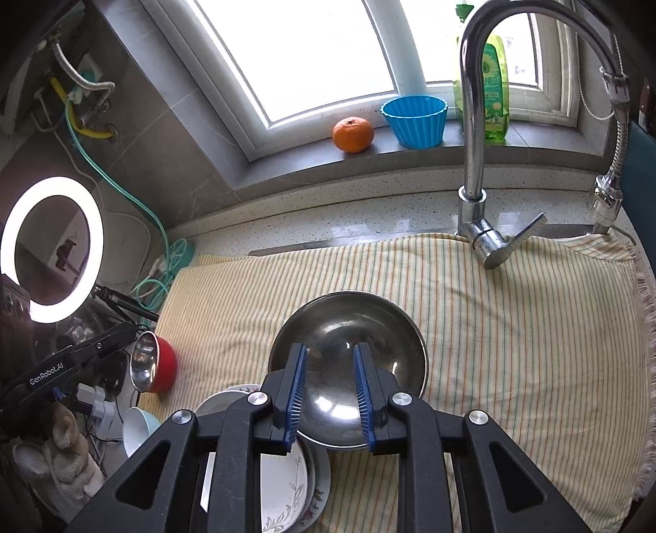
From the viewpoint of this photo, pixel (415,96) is 33.6 centimetres away.
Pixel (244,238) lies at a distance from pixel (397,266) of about 35.4 centimetres.
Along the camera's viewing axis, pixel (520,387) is 19.4 centimetres out.
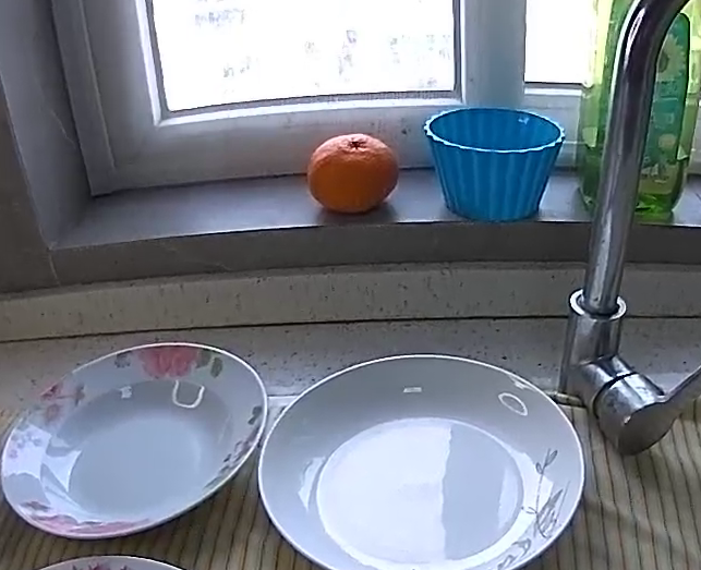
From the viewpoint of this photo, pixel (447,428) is 40.9 centimetres away.
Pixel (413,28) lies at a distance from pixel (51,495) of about 49.5 centimetres.
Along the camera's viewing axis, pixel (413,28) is 60.4 centimetres out.
